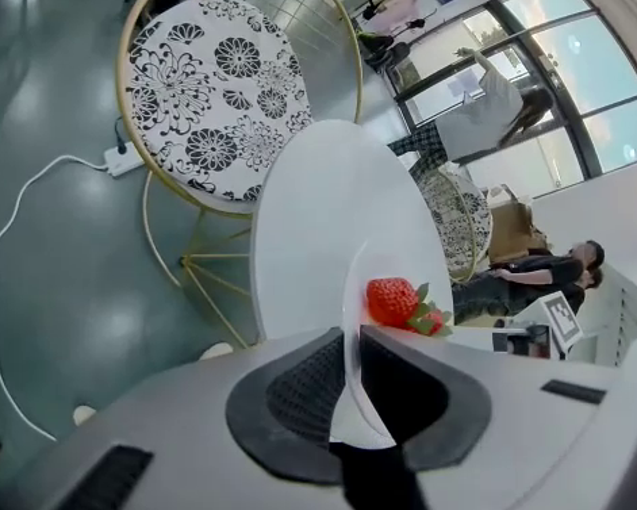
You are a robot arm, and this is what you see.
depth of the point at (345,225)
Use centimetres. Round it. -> 22 cm
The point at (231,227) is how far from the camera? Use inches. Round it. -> 31 in
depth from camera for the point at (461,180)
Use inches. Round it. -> 23 in
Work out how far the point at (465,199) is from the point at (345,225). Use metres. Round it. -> 0.62 m
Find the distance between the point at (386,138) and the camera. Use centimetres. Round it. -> 233 cm
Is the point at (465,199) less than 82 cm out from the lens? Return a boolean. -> True
